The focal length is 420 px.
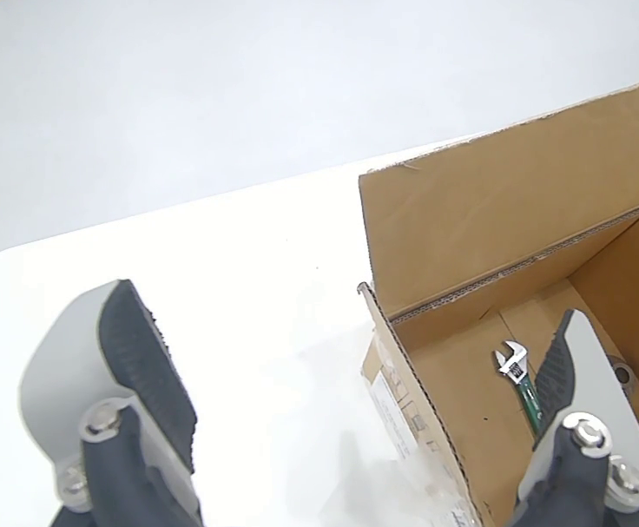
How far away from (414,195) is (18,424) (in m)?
0.46

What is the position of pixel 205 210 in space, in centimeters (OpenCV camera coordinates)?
(-14.6, -6.7, 54.9)

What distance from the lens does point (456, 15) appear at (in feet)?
5.83

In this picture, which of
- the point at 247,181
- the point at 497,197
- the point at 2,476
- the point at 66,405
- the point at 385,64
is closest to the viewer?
the point at 66,405

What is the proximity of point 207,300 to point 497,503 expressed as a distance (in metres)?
0.39

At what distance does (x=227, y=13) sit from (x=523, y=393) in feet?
5.97

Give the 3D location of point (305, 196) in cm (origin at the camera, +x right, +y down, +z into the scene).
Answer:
(-1.8, -8.8, 56.1)

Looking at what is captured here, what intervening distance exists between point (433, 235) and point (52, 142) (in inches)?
58.48

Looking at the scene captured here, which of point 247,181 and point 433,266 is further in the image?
point 247,181

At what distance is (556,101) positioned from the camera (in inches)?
61.25

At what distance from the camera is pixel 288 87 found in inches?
60.39

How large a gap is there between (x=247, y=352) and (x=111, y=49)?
5.234ft

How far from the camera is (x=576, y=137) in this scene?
29.1 centimetres

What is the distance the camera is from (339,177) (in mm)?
576

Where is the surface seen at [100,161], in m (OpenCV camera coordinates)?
(-0.685, -0.319, 1.356)

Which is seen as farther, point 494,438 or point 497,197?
point 494,438

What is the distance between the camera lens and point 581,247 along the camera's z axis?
387 millimetres

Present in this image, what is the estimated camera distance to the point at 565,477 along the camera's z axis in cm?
7.1

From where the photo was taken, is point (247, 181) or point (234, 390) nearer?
point (234, 390)

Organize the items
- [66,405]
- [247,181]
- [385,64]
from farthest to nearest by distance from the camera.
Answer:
1. [385,64]
2. [247,181]
3. [66,405]

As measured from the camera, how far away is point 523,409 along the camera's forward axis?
43.3 cm

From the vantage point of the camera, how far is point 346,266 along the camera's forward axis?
1.694 ft

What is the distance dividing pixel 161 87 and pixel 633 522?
67.05 inches
